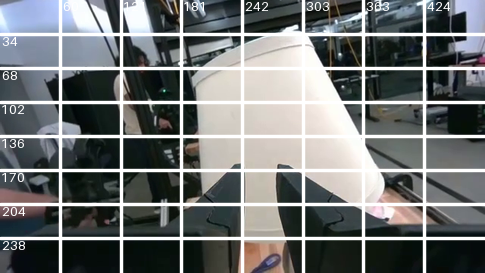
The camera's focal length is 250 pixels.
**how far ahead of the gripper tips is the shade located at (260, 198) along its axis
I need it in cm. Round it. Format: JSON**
{"value_cm": 12}

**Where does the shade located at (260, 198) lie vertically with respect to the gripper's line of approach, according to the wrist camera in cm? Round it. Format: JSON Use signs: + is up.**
{"up_cm": -10}

